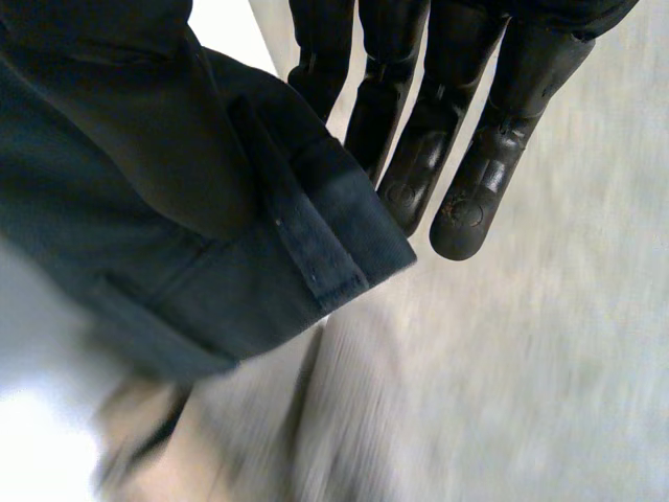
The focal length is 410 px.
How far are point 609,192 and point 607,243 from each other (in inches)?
2.63

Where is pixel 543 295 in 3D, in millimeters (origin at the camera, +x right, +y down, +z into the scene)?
(303, 68, 585)

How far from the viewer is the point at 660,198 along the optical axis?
20.18 inches

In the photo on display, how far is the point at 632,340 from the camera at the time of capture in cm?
56.2

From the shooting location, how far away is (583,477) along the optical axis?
0.63 meters

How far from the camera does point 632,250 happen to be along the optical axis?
21.08 inches

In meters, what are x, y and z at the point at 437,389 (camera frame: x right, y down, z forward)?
(0.175, 0.233, 0.674)

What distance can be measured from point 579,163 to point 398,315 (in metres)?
0.33

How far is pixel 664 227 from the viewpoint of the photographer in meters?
0.52

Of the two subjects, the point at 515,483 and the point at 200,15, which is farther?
the point at 515,483

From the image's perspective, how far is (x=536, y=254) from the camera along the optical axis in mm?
575

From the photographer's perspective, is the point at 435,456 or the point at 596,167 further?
the point at 435,456

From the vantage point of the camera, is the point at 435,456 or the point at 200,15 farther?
the point at 435,456

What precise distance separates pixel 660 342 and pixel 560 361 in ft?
0.41

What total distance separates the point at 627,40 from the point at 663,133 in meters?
0.12

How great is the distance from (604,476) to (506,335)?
0.27 meters

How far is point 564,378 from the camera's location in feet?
1.98

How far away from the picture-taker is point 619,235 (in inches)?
21.13

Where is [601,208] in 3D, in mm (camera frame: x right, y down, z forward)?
(355, -51, 535)

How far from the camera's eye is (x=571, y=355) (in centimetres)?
59.3

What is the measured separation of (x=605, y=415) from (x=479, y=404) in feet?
0.58
